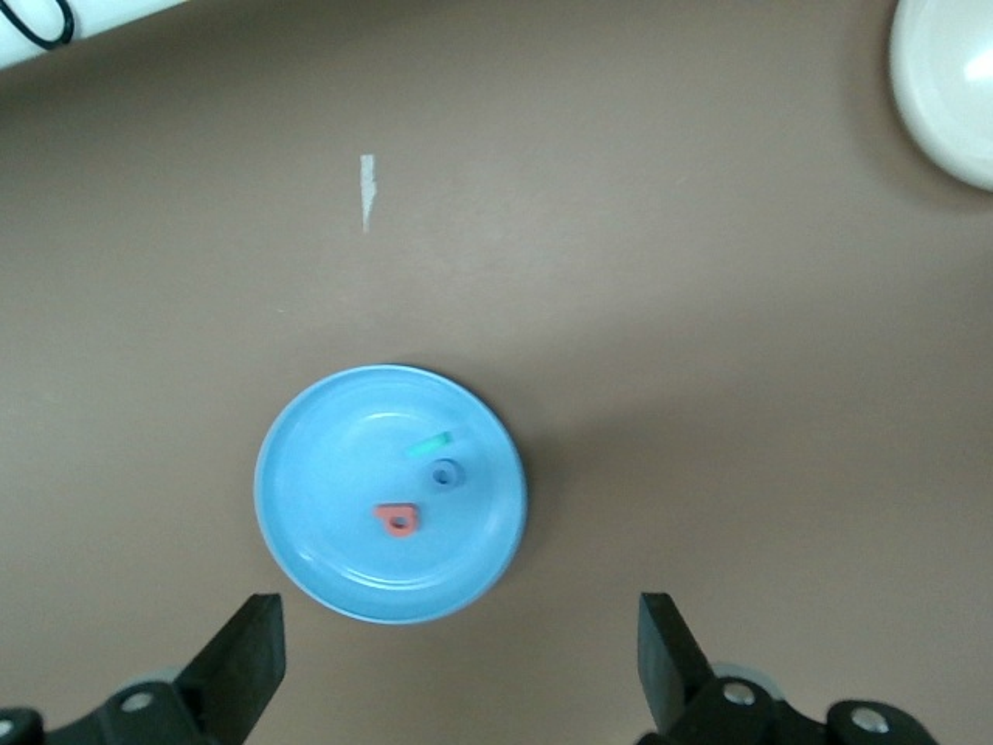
How far do I need to slide sideways to line up with the blue plate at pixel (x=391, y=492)?
Maybe 74 mm left.
What's the along-axis gap between the gripper tips and the blue plate?
Close to 290 mm.
